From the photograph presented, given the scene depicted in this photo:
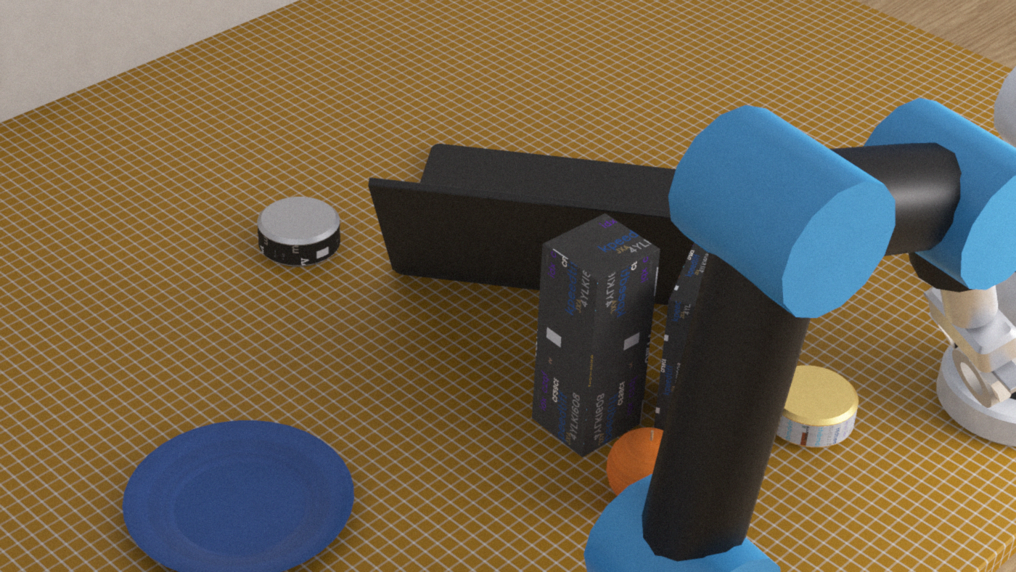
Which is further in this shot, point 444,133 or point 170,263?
point 444,133

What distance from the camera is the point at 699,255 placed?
1.581 metres

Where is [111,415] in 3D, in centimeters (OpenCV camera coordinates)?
(-36.5, 11.9, 164.7)

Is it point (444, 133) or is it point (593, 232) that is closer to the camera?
point (593, 232)

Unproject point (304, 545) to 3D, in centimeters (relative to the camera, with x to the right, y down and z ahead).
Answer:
(-17.1, 21.8, 150.7)

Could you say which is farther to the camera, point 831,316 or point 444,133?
point 444,133

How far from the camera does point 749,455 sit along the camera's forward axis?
127.1 cm

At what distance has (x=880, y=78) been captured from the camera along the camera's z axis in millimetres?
2196

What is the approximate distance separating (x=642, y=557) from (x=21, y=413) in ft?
2.080

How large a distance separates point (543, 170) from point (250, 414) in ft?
1.616

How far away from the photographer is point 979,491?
1.611 meters

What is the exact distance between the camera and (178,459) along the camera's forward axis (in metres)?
1.587

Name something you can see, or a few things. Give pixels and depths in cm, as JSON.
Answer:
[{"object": "plate", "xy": [238, 499], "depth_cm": 156.0}]

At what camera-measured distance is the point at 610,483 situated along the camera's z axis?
1.562m

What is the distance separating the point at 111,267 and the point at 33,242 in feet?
0.314

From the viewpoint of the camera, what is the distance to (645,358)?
5.301ft

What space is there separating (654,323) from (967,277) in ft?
1.725

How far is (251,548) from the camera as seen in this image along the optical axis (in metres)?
1.513
